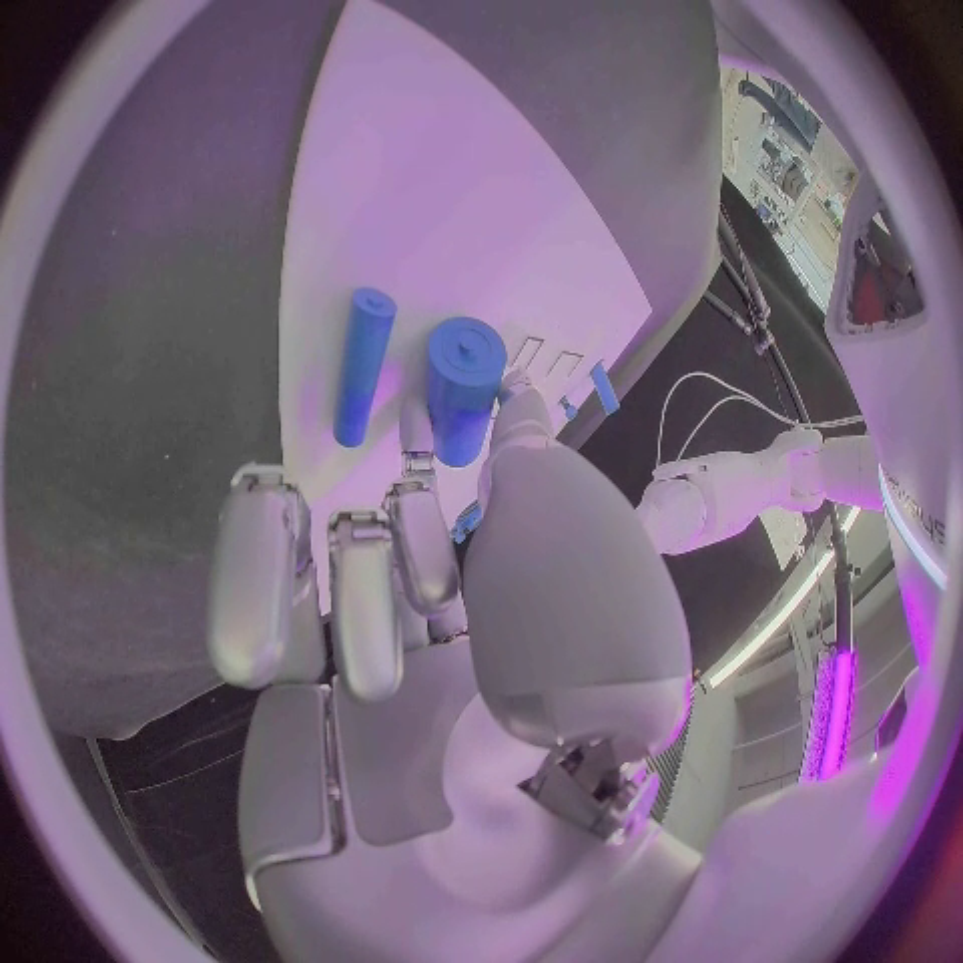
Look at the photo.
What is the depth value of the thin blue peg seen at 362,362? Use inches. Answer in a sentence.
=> From where the picture was taken, the thin blue peg seen at 362,362 is about 3.0 inches away.
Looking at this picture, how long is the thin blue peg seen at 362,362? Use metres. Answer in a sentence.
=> The span of the thin blue peg seen at 362,362 along its longest direction is 0.047 metres.
